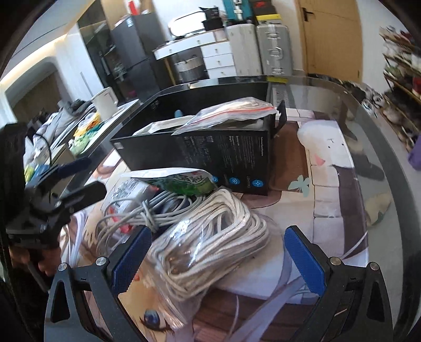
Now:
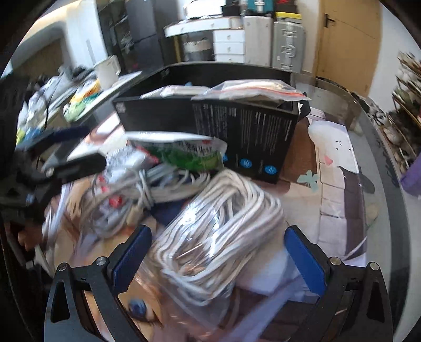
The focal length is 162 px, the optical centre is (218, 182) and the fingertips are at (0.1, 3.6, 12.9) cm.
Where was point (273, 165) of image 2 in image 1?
[258, 179]
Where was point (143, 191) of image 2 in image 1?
[146, 217]
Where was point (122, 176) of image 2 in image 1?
[128, 206]
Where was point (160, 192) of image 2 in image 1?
[162, 217]
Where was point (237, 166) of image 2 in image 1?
[227, 184]
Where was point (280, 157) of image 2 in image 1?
[263, 170]
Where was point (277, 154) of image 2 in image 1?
[258, 168]
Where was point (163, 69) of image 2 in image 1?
[152, 101]
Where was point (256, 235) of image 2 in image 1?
[235, 252]
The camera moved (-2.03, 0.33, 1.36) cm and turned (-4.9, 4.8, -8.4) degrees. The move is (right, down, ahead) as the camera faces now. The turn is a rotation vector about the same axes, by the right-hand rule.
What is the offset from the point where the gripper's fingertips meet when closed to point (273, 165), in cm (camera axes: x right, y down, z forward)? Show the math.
Match in image 1: (258, 179)
Lens distortion: small
Corrected for the turn = (258, 179) rotated by (4.9, -4.8, 8.4) degrees = (245, 170)
Shift in x = 245 - 273 = -28 px
Pixels from centre = 245 - 218 = 27 px
Depth = (focal length × move right - pixels from centre × move ahead) / shift = (162 × (-2.03) - 27 × 1.36) / (-28) = (-328.86 - 36.72) / (-28) = -365.58 / (-28) = 13.1 cm
Right of the camera ≈ 4.6 cm
Down from the camera ≈ -1.4 cm
Offset = (right, down, depth) - fingertips = (4.6, -1.4, 13.1) - (0.1, 3.6, 12.9) = (4.5, -5.0, 0.2) cm
Between the fingers? no
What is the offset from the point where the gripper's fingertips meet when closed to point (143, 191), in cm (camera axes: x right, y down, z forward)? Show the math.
Match in image 1: (146, 217)
Lens distortion: too large to triangulate
Depth by eye ≈ 12.2 cm
Right of the camera ≈ -6.2 cm
Down from the camera ≈ 0.7 cm
Offset = (right, down, depth) - fingertips = (-6.2, 0.7, 12.2) - (0.1, 3.6, 12.9) = (-6.3, -2.9, -0.7) cm
Between the fingers? no
